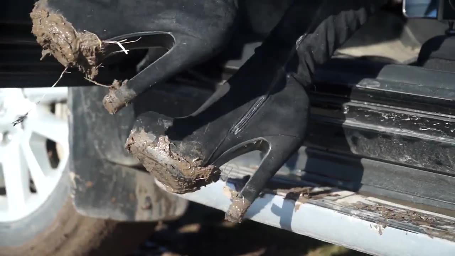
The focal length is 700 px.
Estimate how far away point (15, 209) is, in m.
1.52
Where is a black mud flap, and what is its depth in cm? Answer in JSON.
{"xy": [112, 161], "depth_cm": 133.7}
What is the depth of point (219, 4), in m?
0.90
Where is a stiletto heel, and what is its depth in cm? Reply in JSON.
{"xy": [155, 71], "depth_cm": 83.0}
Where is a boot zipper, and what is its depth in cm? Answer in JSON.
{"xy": [248, 115], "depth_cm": 95.2}
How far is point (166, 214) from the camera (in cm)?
144.1
